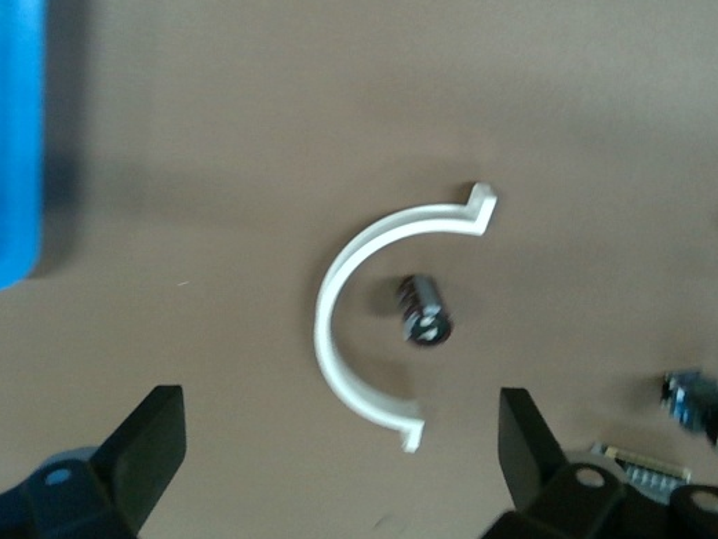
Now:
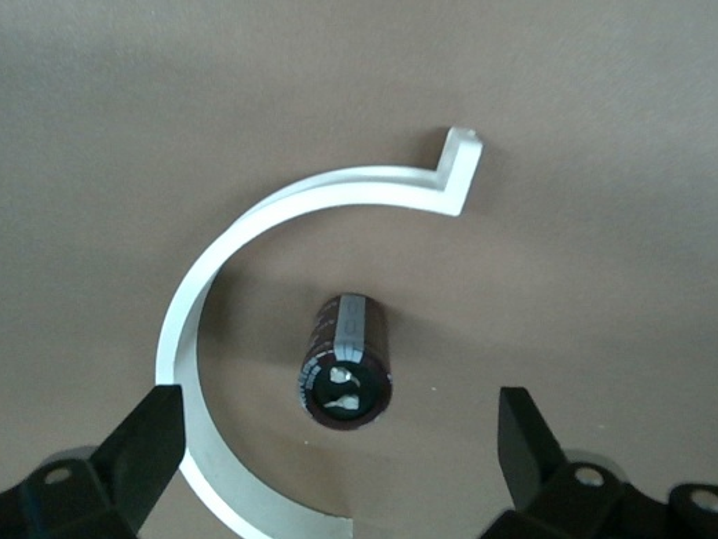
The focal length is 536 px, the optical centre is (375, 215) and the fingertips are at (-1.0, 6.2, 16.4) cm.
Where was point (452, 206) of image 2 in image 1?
[479, 230]
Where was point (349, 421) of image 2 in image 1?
[424, 344]
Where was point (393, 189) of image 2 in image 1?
[446, 222]
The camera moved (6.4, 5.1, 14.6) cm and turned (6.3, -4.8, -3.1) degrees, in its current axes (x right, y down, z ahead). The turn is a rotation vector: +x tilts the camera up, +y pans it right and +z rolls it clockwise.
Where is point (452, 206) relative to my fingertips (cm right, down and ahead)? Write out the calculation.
Match in image 1: (479, 230)
Lens distortion: small
Corrected for the turn = (479, 230) rotated by (-6.3, 4.8, 3.1) degrees = (525, 297)
Shift in y = 297 − 206 = 91 px
Pixels from centre = 297 − 215 = 82 px
Depth = (focal length × move down − pixels from centre × move ahead) / shift = (536 × 5.1 − 82 × 14.6) / 91 = (2733.6 − 1197.2) / 91 = 1536.4 / 91 = 16.9 cm
Right of the camera = (x − centre x) × depth / focal length = (452 − 375) × 16.9 / 536 = 2.4 cm
Down from the camera = (y − centre y) × depth / focal length = (206 − 215) × 16.9 / 536 = -0.3 cm
From the fingertips = (right, down, depth) − fingertips = (2.4, -0.3, 16.9) − (-1.0, 6.2, 16.4) = (3.4, -6.5, 0.5) cm
Would the fingertips close on that exact spot? no
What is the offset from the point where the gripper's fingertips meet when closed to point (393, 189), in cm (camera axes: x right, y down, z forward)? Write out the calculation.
Match in image 1: (446, 222)
Lens distortion: small
Corrected for the turn = (446, 222) rotated by (-6.3, 4.8, 3.1) degrees = (491, 287)
Shift in x = 491 − 393 = 98 px
Pixels from centre = 491 − 375 = 116 px
Depth = (focal length × move right − pixels from centre × move ahead) / shift = (536 × 6.4 − 116 × 14.6) / 98 = (3430.4 − 1693.6) / 98 = 1736.8 / 98 = 17.7 cm
Right of the camera = (x − centre x) × depth / focal length = (393 − 375) × 17.7 / 536 = 0.6 cm
Down from the camera = (y − centre y) × depth / focal length = (189 − 215) × 17.7 / 536 = -0.9 cm
From the fingertips = (right, down, depth) − fingertips = (0.6, -0.9, 17.7) − (-1.0, 6.2, 16.4) = (1.6, -7.1, 1.3) cm
Would the fingertips close on that exact spot? no
